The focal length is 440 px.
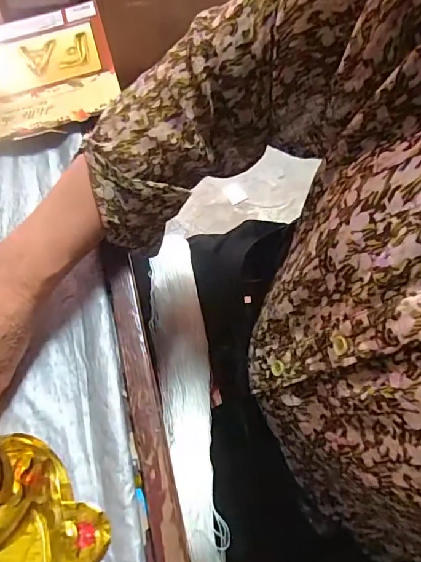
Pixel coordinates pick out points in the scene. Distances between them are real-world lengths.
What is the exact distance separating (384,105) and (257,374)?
20.9 centimetres

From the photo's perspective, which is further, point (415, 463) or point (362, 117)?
point (362, 117)

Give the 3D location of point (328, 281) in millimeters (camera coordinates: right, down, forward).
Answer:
(73, 0, 281)

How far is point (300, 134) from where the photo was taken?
32.9cm

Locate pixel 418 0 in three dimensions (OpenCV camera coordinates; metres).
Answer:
(0.099, -0.135, 0.218)

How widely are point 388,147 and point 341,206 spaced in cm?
4.0

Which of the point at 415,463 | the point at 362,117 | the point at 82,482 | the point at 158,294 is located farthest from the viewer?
the point at 158,294

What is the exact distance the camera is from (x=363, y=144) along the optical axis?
265 mm

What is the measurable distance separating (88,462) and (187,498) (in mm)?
192

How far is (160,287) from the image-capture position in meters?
0.545

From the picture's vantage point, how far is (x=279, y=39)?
27.1 centimetres

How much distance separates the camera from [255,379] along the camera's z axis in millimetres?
356

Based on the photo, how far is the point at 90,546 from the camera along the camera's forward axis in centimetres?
29.6

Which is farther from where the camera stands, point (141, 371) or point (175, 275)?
point (175, 275)

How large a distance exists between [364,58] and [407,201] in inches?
3.27

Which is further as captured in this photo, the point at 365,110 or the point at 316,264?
the point at 316,264

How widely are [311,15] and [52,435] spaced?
0.330 m

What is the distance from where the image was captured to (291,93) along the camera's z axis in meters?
0.300

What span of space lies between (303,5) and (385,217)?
0.134m

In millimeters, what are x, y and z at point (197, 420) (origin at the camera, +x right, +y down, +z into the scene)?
(-16, 161, 515)

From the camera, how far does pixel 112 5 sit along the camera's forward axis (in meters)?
1.228

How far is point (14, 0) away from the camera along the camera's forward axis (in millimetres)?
1319

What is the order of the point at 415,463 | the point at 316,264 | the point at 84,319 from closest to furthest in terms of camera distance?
the point at 415,463 → the point at 316,264 → the point at 84,319
